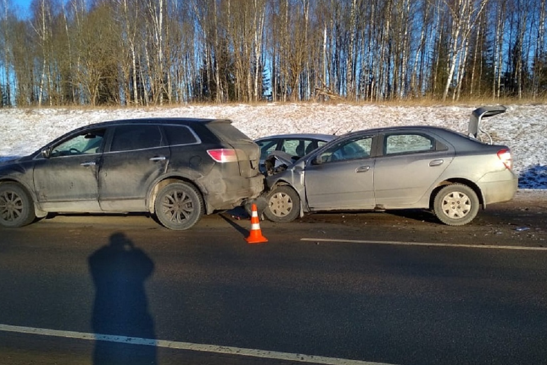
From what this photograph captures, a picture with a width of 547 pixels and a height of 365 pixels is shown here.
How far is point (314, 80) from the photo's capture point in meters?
36.3

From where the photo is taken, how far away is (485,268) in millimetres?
5338

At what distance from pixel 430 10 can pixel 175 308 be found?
1346 inches

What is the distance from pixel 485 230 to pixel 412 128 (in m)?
2.04

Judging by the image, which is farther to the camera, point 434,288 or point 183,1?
point 183,1

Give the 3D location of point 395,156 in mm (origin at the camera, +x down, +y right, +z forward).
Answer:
(-437, 2066, 7678)

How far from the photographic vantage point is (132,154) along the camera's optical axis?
7.54 meters

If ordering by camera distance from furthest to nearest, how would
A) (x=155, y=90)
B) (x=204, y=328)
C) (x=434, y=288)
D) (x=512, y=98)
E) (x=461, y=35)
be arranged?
(x=155, y=90) > (x=461, y=35) > (x=512, y=98) > (x=434, y=288) > (x=204, y=328)

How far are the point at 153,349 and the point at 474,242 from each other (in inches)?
192

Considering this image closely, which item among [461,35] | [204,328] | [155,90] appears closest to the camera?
[204,328]

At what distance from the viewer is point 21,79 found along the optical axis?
40518 mm

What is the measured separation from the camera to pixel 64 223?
8588mm

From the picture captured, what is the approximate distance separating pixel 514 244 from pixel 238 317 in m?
4.37

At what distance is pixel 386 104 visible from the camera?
84.2ft

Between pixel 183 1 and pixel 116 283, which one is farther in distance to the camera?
pixel 183 1

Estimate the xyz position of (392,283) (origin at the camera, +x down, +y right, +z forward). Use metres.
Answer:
(1.09, 1.28, 4.88)

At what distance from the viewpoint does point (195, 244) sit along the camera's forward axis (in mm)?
6747

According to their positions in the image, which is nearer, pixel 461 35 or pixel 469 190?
pixel 469 190

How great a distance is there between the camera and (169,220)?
7537 mm

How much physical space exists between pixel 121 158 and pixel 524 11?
130 feet

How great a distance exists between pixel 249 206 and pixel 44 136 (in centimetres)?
2042

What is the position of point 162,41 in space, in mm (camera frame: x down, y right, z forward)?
(-10983, -8704, 34904)

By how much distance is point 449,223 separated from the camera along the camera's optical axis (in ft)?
24.9
